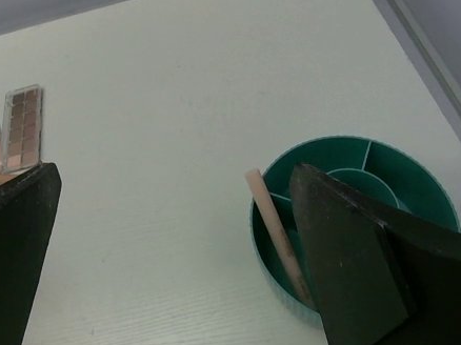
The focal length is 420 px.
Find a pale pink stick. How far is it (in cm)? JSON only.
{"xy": [254, 178], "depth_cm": 32.7}
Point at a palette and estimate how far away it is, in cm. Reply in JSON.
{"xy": [22, 116], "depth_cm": 56.9}
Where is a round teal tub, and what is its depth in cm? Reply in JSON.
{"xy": [411, 183], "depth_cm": 33.8}
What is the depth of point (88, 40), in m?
0.631
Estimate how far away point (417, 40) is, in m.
0.522
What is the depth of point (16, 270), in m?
0.111
